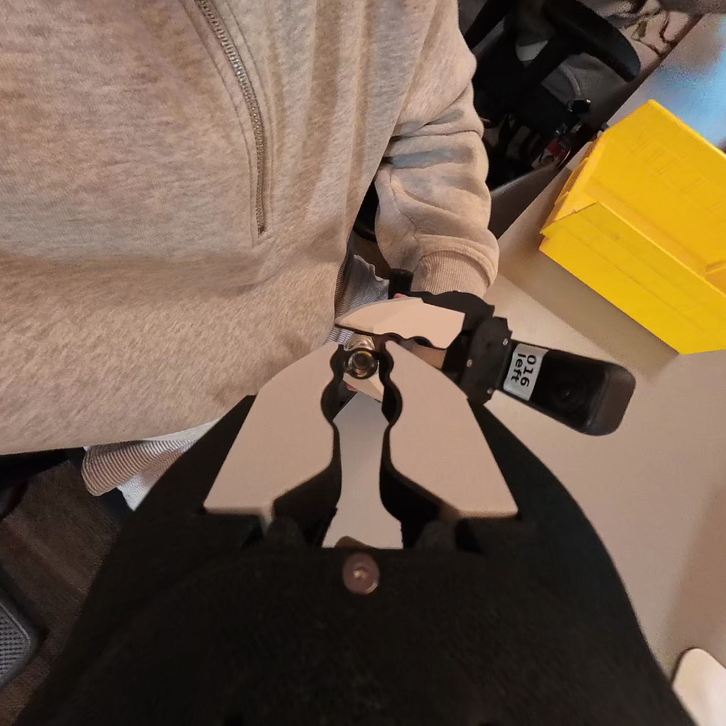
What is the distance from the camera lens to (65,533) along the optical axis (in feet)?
2.731

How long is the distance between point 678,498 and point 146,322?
625 millimetres

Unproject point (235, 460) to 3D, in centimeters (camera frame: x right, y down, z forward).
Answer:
(-3.1, 2.4, 7.4)

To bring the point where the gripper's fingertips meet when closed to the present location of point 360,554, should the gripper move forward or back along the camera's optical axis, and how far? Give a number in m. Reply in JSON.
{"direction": "back", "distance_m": 0.092}

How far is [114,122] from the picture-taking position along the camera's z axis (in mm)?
113

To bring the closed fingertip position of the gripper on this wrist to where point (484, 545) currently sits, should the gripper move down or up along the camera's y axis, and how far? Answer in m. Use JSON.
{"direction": "down", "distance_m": 0.042}

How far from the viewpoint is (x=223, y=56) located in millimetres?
138

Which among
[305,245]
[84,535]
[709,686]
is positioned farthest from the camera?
[84,535]

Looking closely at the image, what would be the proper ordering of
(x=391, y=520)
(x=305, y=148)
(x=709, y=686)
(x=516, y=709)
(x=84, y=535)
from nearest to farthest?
(x=516, y=709) < (x=305, y=148) < (x=391, y=520) < (x=709, y=686) < (x=84, y=535)

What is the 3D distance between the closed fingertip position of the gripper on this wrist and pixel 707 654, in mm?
570

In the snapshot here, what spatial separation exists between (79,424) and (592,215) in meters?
0.507

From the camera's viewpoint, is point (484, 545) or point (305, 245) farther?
point (305, 245)

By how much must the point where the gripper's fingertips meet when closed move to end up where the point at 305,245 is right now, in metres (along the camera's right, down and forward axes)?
(-0.054, -0.105, 0.144)

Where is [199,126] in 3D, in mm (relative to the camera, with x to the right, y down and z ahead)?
(-75, -108, 139)

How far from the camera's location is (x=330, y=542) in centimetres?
30.3

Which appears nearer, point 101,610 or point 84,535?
point 101,610

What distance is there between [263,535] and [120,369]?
17.3 centimetres

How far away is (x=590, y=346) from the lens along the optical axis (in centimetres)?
42.3

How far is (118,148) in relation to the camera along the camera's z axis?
4.69 inches

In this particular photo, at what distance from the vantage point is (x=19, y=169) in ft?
0.333

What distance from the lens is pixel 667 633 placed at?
0.355 m

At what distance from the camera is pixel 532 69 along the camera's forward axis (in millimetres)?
734

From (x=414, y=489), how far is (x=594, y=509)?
0.432 m

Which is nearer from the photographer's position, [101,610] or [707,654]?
[101,610]

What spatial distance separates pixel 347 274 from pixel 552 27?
773 millimetres

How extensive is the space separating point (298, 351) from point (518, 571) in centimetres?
27.8

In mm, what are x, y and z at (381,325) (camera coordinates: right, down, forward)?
(11, -22, 179)
